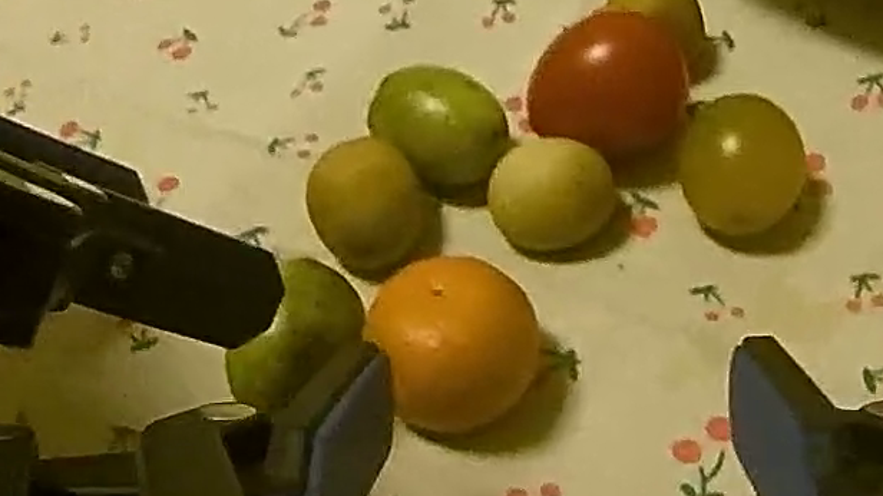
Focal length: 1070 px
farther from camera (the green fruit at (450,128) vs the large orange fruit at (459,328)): green fruit
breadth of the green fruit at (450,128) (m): 0.03
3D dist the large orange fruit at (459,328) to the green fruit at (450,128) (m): 0.06
